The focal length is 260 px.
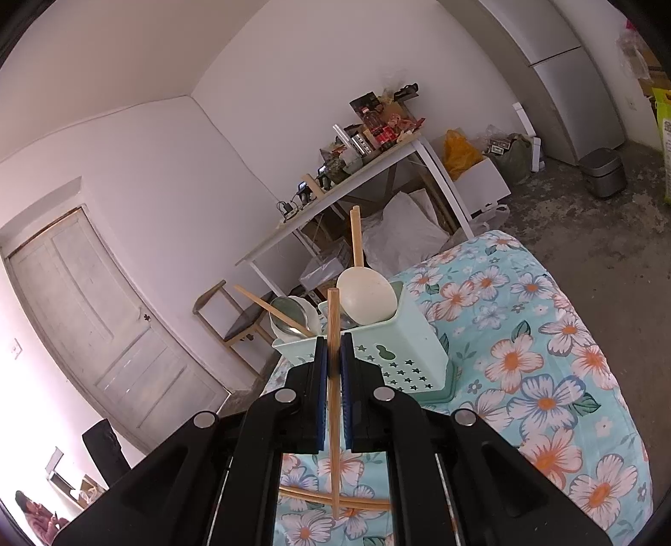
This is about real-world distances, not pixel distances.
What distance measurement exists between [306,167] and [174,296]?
1.630m

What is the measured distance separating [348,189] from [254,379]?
4.792ft

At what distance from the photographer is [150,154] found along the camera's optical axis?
67.58 inches

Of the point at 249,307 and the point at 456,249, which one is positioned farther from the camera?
the point at 249,307

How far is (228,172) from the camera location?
7.755 ft

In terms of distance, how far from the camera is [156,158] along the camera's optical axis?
175.8 cm

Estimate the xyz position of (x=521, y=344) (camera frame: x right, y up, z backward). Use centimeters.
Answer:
(20.1, -7.5, -22.5)

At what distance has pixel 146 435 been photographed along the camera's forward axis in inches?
45.32

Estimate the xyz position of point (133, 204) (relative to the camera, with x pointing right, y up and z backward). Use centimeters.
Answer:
(-151.3, 52.7, -150.4)

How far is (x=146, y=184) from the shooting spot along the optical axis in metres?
1.628

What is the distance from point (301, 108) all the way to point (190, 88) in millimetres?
1500

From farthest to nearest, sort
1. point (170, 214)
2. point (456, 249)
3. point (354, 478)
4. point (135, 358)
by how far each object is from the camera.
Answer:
point (170, 214) > point (135, 358) > point (456, 249) > point (354, 478)

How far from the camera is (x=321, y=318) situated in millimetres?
363

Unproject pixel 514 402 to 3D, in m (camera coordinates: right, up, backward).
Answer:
(0.169, -0.120, -0.183)

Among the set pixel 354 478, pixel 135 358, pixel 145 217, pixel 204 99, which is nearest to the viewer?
pixel 354 478

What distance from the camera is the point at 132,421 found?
113.1 centimetres

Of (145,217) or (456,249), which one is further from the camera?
(145,217)

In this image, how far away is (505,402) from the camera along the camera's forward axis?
0.191m

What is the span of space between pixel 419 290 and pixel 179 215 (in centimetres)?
200.0

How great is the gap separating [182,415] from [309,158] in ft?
7.852

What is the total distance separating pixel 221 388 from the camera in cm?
175.1

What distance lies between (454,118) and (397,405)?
223.1 cm

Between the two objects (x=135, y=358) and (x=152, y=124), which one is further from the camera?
(x=152, y=124)
